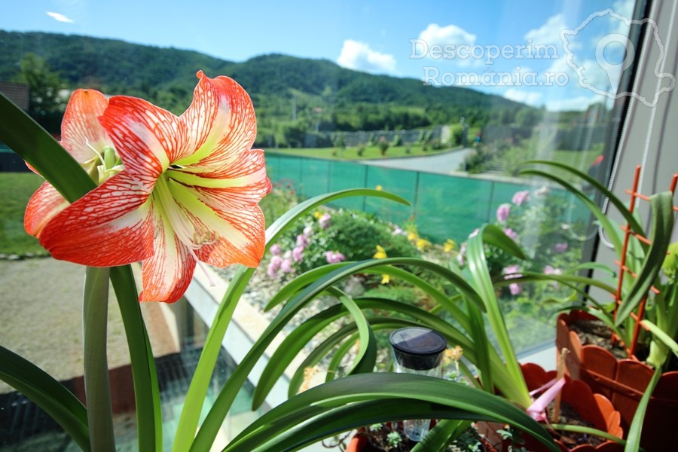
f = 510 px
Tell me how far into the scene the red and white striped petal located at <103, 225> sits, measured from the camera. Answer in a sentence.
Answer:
The distance from the camera to the red and white striped petal located at <103, 225> comes out to 32.5 cm.
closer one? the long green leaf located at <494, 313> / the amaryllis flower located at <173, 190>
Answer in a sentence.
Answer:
Checking the long green leaf located at <494, 313> against the amaryllis flower located at <173, 190>, the one with less depth is the amaryllis flower.
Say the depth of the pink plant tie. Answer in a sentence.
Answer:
From where the picture was taken, the pink plant tie is about 62.3 cm away.
